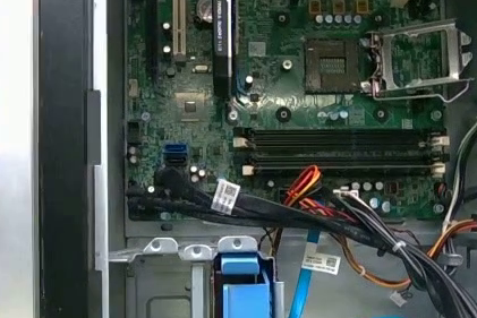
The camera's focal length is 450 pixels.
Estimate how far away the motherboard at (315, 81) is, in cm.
33.5
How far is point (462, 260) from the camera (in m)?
0.312
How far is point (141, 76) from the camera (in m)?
0.343
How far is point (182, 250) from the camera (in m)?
0.201
